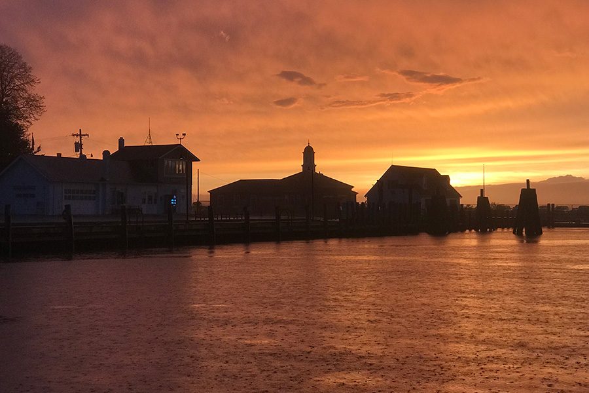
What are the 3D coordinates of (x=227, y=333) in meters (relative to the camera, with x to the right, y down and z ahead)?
(-1.27, 2.59, 14.54)

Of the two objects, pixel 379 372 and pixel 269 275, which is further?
pixel 269 275

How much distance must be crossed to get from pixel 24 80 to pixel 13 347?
70.3 meters

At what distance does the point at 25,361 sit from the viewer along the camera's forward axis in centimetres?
1191

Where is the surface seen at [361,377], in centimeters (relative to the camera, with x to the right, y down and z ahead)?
(94, 252, 1068)

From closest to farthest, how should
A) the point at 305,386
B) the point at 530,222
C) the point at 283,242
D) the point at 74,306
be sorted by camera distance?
1. the point at 305,386
2. the point at 74,306
3. the point at 283,242
4. the point at 530,222

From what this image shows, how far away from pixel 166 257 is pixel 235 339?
23568 mm

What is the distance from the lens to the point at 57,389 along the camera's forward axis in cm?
1012

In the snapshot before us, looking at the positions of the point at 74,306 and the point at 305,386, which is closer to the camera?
the point at 305,386

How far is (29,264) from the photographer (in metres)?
32.4

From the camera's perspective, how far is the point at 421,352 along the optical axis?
1255 cm

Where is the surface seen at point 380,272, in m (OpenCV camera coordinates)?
(3.27, 2.87, 29.08)

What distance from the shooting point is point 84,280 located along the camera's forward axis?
25.3 metres

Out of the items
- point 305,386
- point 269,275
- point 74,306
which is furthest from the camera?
point 269,275

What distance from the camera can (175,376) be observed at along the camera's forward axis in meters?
10.8

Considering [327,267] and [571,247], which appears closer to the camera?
[327,267]

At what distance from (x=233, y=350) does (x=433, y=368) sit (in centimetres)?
341

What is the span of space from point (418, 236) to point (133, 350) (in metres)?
55.7

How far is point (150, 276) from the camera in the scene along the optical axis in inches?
1050

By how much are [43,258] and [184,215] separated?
41.1 m

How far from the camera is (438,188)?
74.9 metres

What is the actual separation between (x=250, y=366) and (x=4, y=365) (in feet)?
12.2

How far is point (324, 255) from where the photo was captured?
3969 cm
